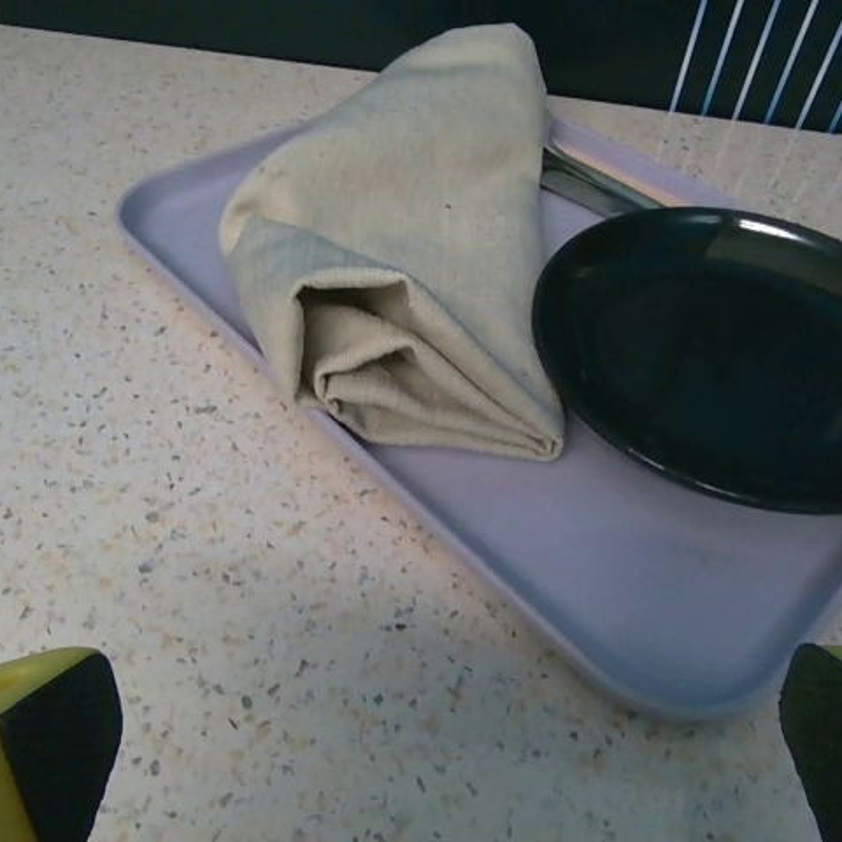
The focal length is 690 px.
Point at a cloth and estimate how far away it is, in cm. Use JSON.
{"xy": [379, 241], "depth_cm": 26.9}
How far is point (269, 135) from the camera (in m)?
0.340
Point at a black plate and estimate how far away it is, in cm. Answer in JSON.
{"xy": [730, 346], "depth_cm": 25.2}
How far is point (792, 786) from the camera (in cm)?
16.3
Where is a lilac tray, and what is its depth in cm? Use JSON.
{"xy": [676, 595], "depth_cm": 19.2}
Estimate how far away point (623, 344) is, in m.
0.249
